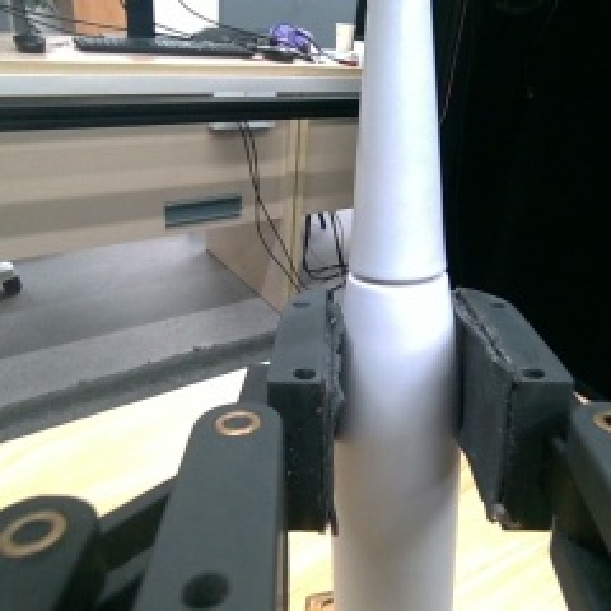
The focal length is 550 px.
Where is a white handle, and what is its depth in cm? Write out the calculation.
Pixel: (395, 383)
Edge pixels: (344, 305), (449, 305)
Span in pixels = 449 - 344 = 105 px
Real span ≈ 1.8 cm
Distance from the camera = focal length * real span / span in pixels = 550 * 1.8 / 105 = 9.4 cm
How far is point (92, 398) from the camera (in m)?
1.27
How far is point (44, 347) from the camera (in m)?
1.41
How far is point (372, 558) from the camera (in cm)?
9.5
